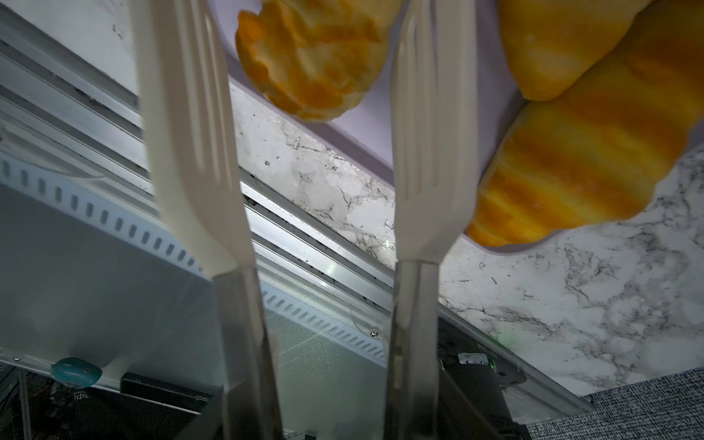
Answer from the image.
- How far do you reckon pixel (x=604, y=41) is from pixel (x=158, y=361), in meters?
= 0.544
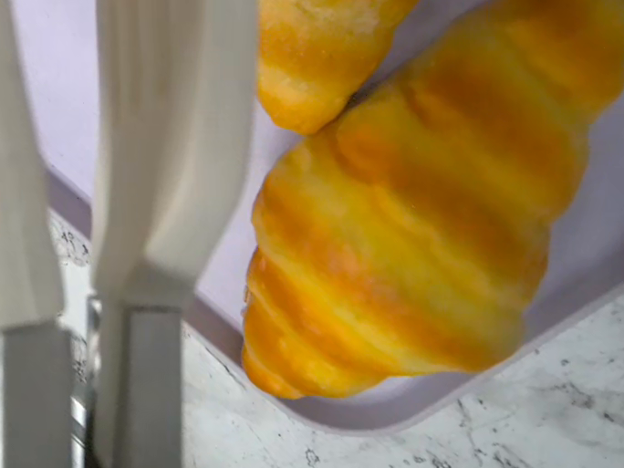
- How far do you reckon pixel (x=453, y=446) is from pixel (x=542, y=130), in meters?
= 0.137
